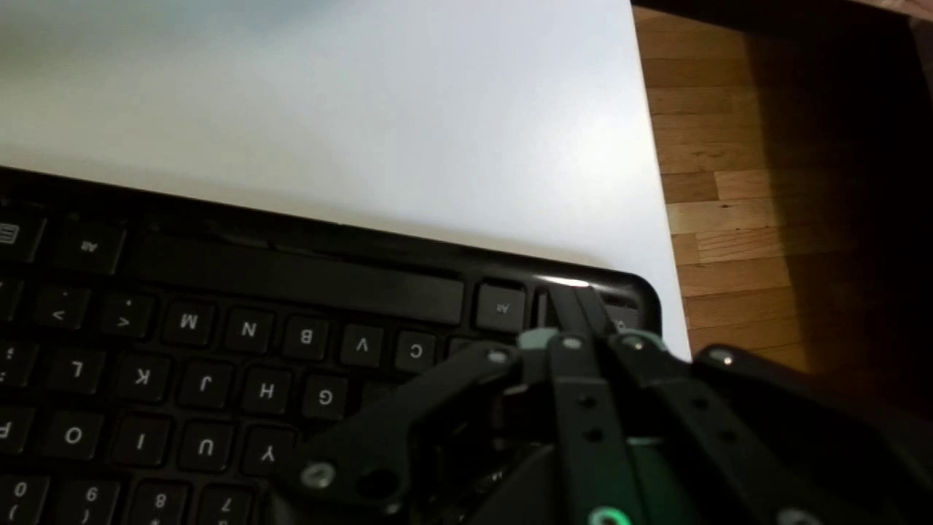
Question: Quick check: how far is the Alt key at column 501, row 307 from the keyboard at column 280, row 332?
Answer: 3.1 in

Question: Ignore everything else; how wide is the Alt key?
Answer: 0.7 in

